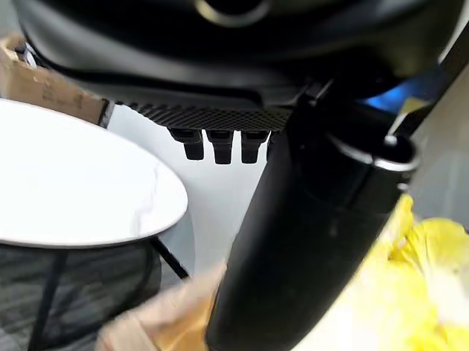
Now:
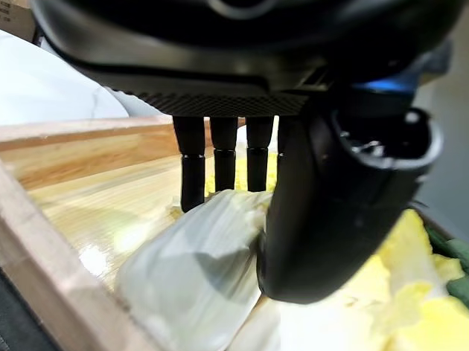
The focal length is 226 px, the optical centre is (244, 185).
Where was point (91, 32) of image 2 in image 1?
on the gripper
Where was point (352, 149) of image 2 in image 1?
on the gripper
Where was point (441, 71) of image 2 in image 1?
on the gripper
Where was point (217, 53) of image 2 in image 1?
on the gripper
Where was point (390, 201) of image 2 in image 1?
on the gripper
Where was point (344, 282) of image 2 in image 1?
on the gripper
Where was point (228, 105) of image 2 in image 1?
on the gripper
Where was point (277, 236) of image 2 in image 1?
on the gripper
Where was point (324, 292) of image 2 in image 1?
on the gripper
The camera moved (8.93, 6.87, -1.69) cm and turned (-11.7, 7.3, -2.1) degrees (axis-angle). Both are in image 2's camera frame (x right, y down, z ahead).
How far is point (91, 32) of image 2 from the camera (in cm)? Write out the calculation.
Same point in image 1: it moves with the camera, so can't triangulate
Depth by eye ≈ 4.4 cm
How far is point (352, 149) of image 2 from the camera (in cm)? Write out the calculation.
Same point in image 1: it moves with the camera, so can't triangulate
Depth by eye ≈ 4.5 cm
